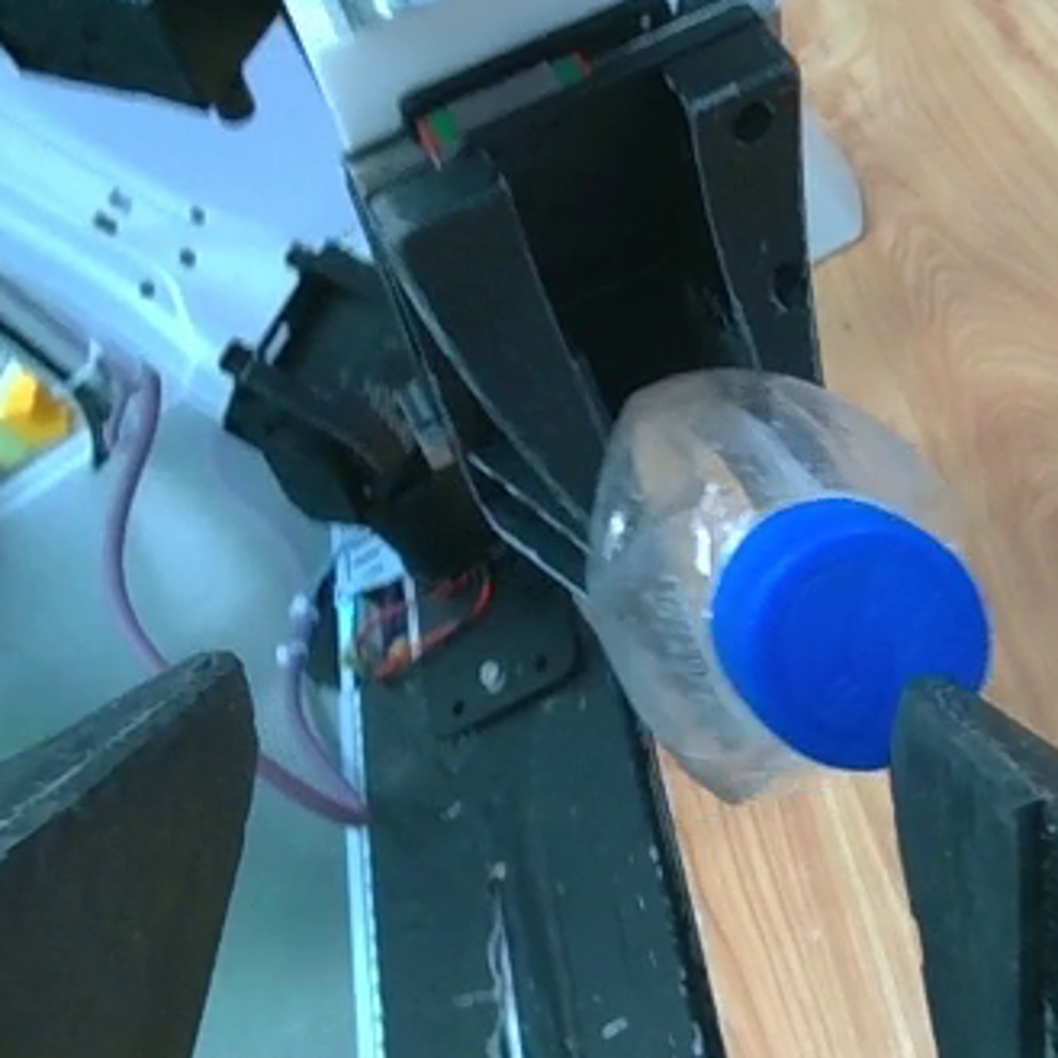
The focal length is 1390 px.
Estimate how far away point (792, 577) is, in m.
0.155
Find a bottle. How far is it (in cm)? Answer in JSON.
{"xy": [783, 596], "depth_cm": 15.5}
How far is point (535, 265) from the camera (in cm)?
24.7
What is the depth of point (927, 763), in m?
0.130
